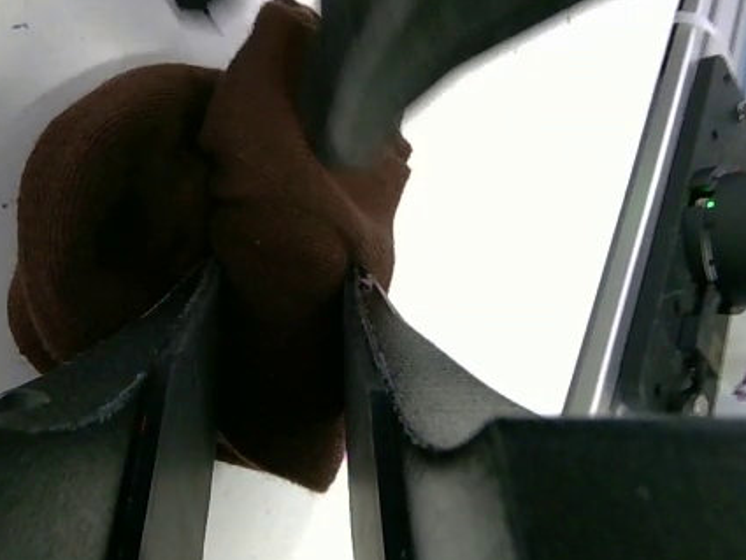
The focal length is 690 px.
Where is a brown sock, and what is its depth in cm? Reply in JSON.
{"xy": [181, 165], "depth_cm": 13.9}
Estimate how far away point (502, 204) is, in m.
0.24
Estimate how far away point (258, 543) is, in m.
0.16
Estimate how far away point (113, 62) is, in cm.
15.0
